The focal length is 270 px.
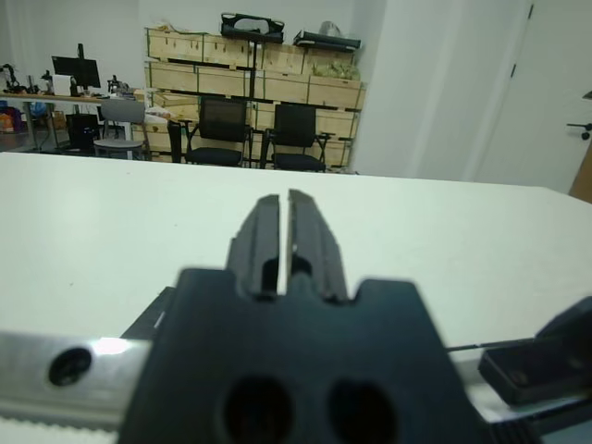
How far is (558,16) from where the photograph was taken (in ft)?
7.127

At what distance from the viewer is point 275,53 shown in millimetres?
2715

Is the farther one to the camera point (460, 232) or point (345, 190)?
point (345, 190)

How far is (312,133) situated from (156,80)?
1623 mm

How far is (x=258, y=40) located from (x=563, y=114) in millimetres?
2714

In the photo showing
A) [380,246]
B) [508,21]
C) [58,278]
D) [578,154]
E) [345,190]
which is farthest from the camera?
[508,21]

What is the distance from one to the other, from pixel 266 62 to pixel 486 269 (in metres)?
2.972

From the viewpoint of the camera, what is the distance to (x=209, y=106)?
102.61 inches

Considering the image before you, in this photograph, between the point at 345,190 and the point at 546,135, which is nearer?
the point at 345,190

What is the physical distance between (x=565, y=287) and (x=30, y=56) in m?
4.549

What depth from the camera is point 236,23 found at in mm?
2624

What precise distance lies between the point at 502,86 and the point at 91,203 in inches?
149.84

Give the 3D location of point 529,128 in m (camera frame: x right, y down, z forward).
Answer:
(2.290, -0.874, 2.456)

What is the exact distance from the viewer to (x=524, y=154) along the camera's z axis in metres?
2.499

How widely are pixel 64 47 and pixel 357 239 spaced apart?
4117 mm

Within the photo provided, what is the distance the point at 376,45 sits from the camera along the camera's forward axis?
104.96 inches

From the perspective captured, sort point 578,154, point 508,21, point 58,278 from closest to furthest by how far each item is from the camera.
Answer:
point 58,278
point 578,154
point 508,21

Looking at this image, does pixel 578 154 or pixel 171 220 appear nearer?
pixel 171 220

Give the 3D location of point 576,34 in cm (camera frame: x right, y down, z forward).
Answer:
(239.4, -152.3, 202.5)

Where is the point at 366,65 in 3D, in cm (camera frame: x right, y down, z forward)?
(90.4, -164.5, 283.2)

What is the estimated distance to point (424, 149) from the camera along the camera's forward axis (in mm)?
3041

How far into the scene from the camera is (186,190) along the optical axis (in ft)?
1.505

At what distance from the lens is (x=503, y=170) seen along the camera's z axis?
2.707m
